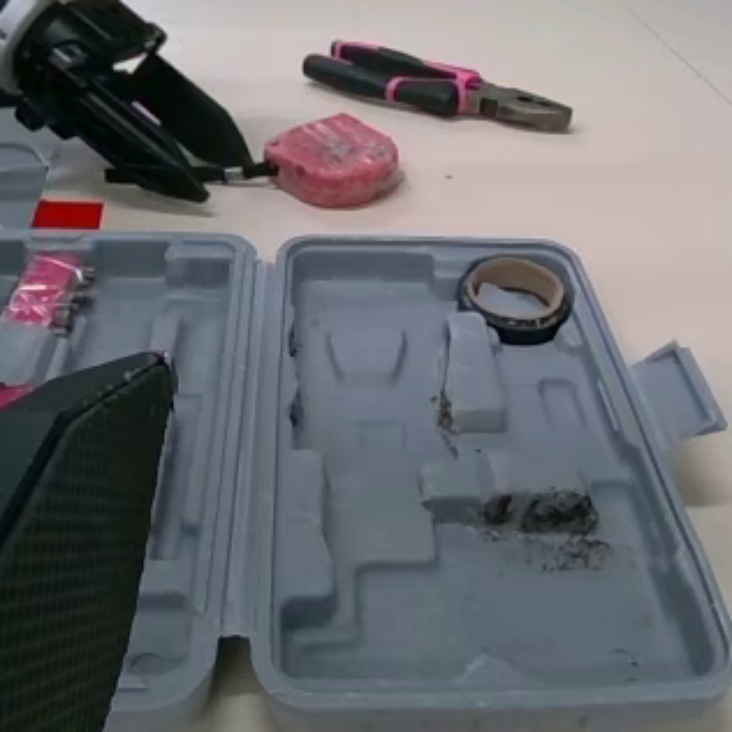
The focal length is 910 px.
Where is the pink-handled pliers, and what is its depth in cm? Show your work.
Pixel: (355, 68)
Edge pixels: (308, 56), (569, 119)
Span in the image = √((569 - 308)² + (119 - 56)²) = 268 px
Actual span ≈ 15.3 cm
Distance from the camera = focal length · actual span / span in the image = 910 · 15.3 / 268 = 52.0 cm
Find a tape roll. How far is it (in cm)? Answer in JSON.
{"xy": [510, 290], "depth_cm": 35.8}
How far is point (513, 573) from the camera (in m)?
0.253
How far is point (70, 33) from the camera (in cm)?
39.5
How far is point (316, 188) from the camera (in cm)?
41.3
